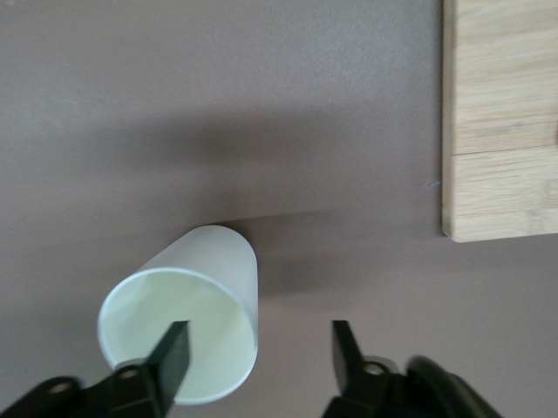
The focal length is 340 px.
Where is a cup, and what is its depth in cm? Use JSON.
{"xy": [138, 305], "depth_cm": 18.3}
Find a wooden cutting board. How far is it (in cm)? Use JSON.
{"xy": [500, 43], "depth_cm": 17.3}
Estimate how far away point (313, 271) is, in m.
0.232
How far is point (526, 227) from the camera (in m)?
0.201
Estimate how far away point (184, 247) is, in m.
0.180
